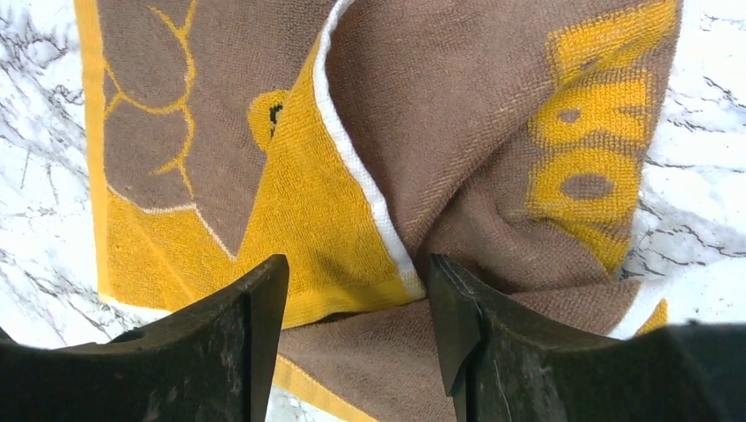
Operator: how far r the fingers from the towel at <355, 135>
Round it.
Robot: Around 0.05 m to the towel at <355, 135>.
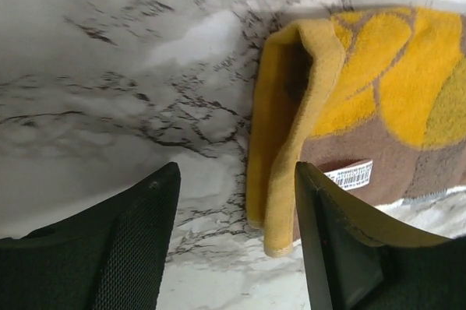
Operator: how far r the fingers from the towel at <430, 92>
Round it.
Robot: Around 0.12 m to the towel at <430, 92>.
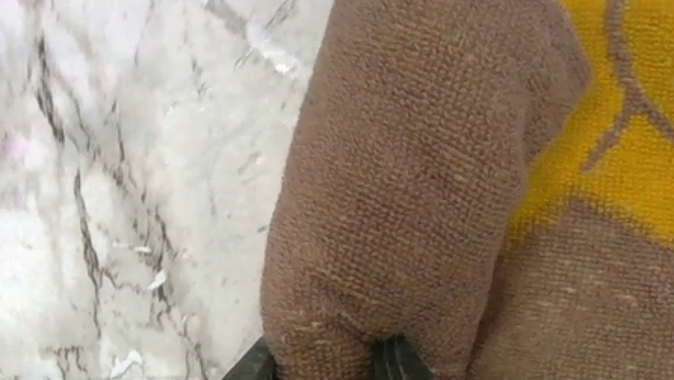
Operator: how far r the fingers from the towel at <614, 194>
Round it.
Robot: Around 0.08 m to the towel at <614, 194>.
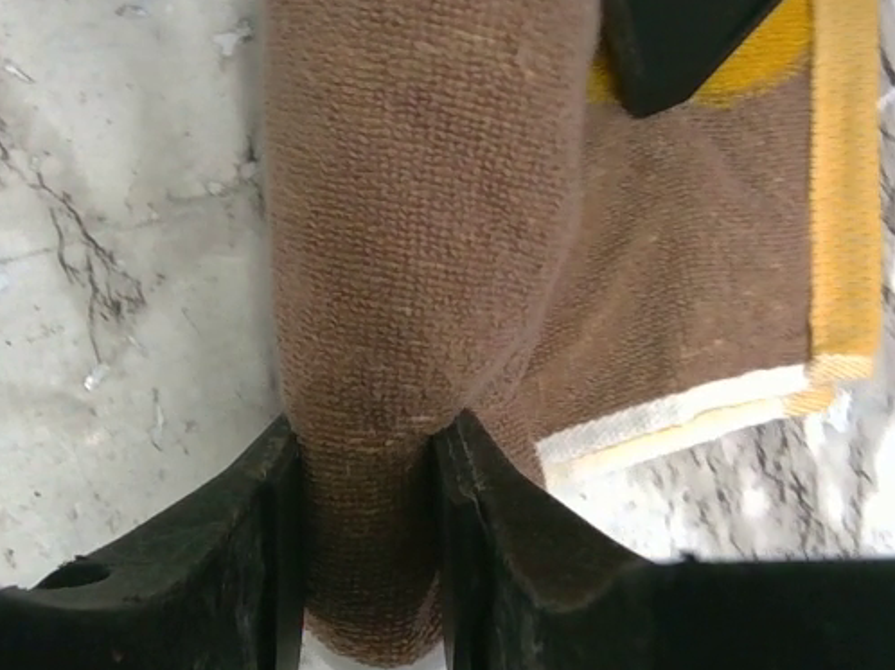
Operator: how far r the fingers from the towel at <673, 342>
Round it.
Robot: Around 0.07 m to the towel at <673, 342>.
